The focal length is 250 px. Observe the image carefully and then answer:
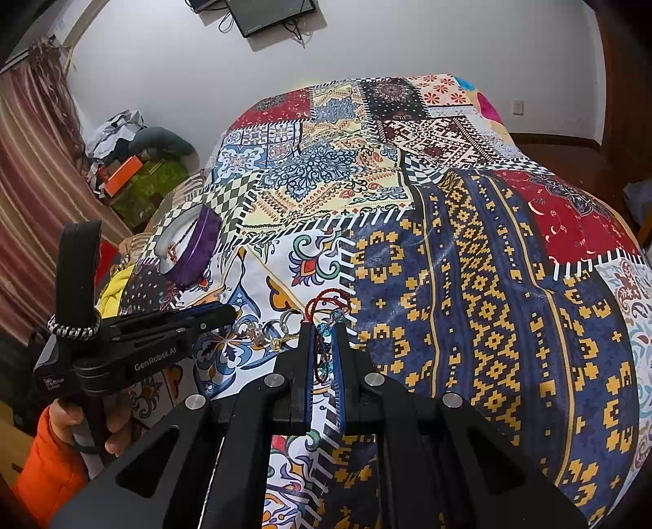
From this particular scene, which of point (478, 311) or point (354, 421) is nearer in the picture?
point (354, 421)

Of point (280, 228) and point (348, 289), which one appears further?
point (280, 228)

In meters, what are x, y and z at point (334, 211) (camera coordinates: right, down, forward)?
(0.014, -0.049, 0.209)

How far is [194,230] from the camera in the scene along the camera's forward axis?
25.4 cm

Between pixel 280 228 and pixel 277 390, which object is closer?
pixel 277 390

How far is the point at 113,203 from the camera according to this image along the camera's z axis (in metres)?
1.22

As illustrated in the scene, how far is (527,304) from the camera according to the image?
0.304 ft

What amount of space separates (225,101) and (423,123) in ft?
4.11

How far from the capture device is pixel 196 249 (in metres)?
0.26

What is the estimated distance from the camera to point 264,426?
6.1cm

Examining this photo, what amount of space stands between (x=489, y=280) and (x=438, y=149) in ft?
1.29

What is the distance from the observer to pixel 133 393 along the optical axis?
0.17 metres

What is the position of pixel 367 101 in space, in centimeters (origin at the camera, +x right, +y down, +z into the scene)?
(12.0, -40.3, 50.3)

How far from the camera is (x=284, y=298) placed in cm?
20.5

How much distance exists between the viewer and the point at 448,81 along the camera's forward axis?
0.47 m

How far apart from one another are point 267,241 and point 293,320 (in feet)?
0.26

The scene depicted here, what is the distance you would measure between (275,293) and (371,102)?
0.53m
